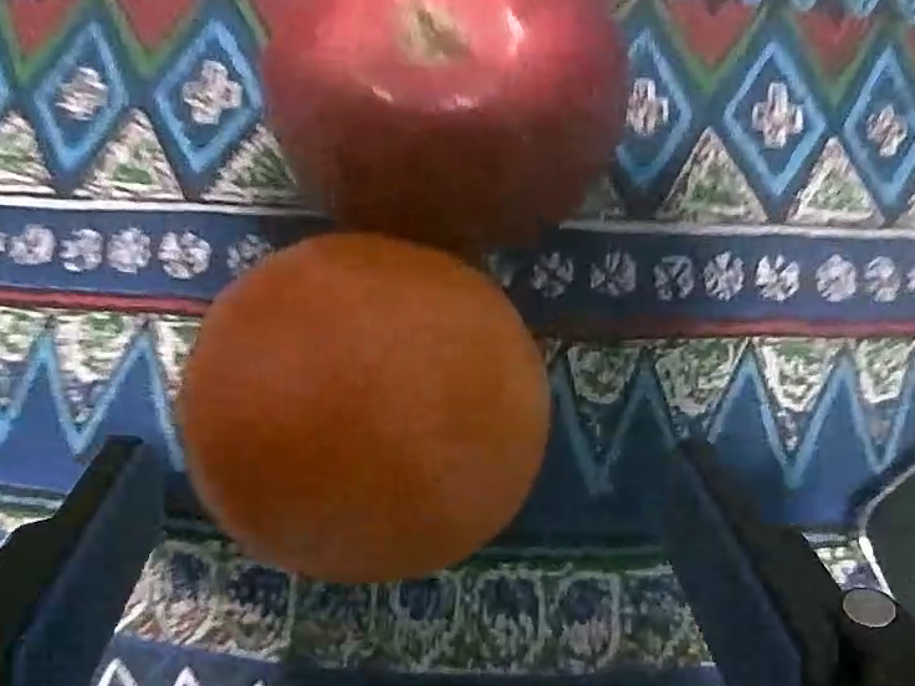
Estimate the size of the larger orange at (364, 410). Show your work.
Real size ≈ 6.2 cm
Edges: (185, 365), (542, 455)
Apparent size = sqrt((542 - 185)^2 + (455 - 365)^2) = 368 px
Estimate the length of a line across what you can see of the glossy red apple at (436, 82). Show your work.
Real size ≈ 6.7 cm
Edges: (268, 45), (620, 123)
Apparent size = sqrt((620 - 268)^2 + (123 - 45)^2) = 361 px
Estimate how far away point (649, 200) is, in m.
0.178
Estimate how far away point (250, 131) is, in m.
0.184
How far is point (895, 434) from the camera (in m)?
0.160
